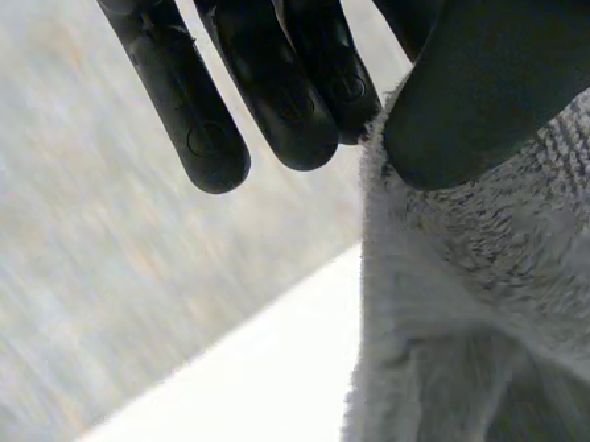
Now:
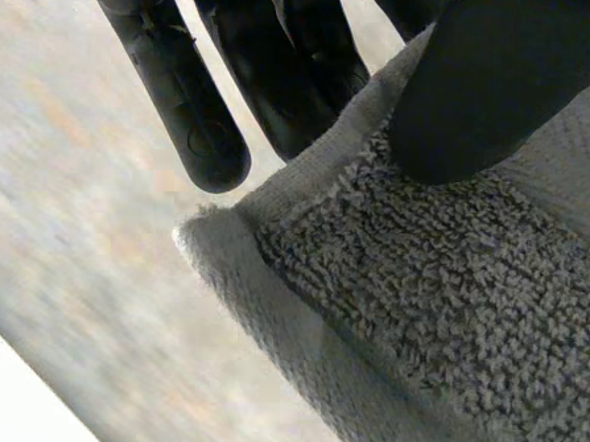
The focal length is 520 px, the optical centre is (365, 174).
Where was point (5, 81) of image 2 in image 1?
out of view
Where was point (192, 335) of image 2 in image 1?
out of view
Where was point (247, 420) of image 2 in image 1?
[50, 324]
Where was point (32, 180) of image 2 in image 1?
out of view
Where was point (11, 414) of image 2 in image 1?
out of view
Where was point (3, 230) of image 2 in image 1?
out of view
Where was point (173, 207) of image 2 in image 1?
out of view
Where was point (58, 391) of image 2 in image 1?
out of view
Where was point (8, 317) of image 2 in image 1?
out of view
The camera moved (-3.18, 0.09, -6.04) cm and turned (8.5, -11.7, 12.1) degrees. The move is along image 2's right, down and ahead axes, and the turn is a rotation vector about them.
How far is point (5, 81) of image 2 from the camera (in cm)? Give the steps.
Same point in image 1: out of view, so can't triangulate
Depth ~ 64.6 cm
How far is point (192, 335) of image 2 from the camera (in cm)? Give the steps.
Same point in image 1: out of view, so can't triangulate
Depth ~ 66.0 cm
